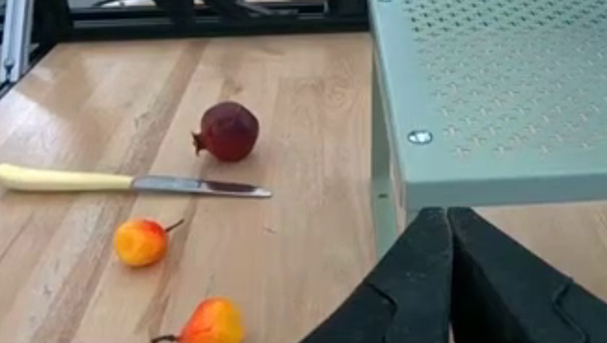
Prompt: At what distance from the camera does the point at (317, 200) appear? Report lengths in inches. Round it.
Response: The depth is 18 inches.

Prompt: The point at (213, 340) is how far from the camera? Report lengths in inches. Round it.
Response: 13 inches.

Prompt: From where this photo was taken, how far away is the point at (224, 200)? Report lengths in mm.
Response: Roughly 464 millimeters.

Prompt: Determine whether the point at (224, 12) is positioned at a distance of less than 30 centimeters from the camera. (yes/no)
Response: no

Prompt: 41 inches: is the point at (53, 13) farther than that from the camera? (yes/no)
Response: no

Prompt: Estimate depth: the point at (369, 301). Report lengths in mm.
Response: 70 millimeters, roughly.

